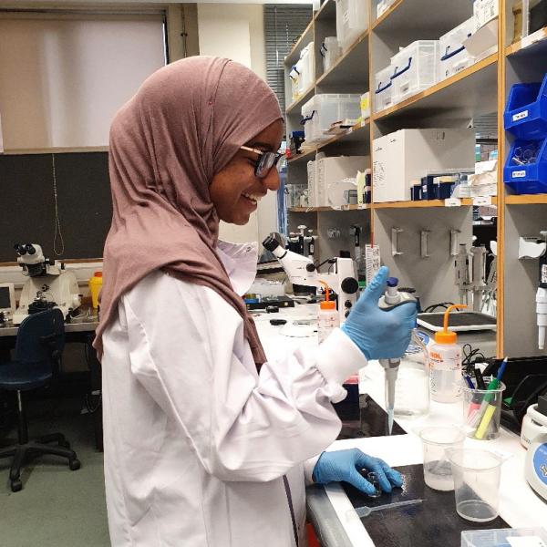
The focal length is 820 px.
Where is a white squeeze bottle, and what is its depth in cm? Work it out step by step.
Position in the image: (446, 364)
Edge pixels: (444, 402), (449, 306)
Apparent size = √((449 − 444)² + (402 − 306)²) = 96 px
True size ≈ 22.2 cm
Depth = focal length × true size ÷ apparent size = 820 × 22.2 ÷ 96 = 189.6 cm
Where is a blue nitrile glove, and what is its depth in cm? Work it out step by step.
Position in the image: (379, 323)
Edge pixels: (378, 270), (386, 358)
Apparent size = √((386 − 378)² + (358 − 270)²) = 88 px
True size ≈ 16.2 cm
Depth = focal length × true size ÷ apparent size = 820 × 16.2 ÷ 88 = 151.0 cm
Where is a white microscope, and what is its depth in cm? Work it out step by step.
Position in the image: (314, 277)
Edge pixels: (263, 244), (356, 294)
Apparent size = √((356 − 263)² + (294 − 244)²) = 106 px
True size ≈ 32.2 cm
Depth = focal length × true size ÷ apparent size = 820 × 32.2 ÷ 106 = 249.1 cm
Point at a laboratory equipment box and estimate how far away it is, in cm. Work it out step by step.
Position in the image: (417, 159)
Edge pixels: (373, 177), (473, 134)
Apparent size = √((473 − 373)² + (177 − 134)²) = 109 px
True size ≈ 32.0 cm
Depth = focal length × true size ÷ apparent size = 820 × 32.0 ÷ 109 = 240.7 cm
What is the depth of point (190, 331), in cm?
137.4
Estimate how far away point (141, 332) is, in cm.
138.8
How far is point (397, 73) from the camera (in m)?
2.36
